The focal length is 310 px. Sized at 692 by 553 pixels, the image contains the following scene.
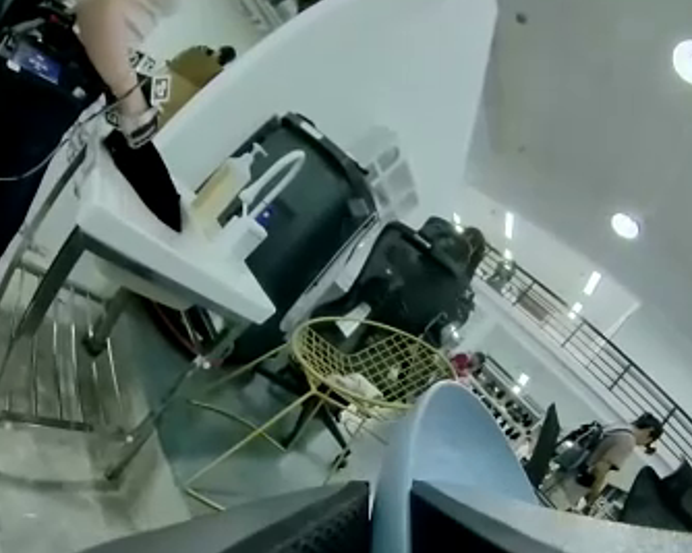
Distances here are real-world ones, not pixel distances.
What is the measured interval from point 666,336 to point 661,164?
3.282 meters

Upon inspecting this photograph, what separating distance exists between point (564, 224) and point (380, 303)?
657.2 cm

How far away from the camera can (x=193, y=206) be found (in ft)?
3.277

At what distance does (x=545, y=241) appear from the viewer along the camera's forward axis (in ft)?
19.853

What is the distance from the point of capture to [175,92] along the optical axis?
189.2cm

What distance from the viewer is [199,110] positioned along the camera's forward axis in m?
1.213

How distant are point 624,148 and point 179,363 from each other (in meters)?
6.609

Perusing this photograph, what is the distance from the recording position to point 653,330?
4347 mm

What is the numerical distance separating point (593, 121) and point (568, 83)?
777 millimetres

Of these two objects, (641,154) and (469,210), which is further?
(469,210)

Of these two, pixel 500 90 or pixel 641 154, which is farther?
pixel 500 90

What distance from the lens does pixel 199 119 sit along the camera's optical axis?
4.028 ft

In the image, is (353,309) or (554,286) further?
(554,286)

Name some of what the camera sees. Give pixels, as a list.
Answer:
- yellow wire chair (361, 363)

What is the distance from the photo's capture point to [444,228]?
1.257 metres

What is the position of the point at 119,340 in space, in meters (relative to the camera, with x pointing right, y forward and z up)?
(-0.823, 1.008, -0.204)

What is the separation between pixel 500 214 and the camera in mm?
6757

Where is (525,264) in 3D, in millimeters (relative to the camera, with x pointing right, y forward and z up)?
(3917, 6257, 367)
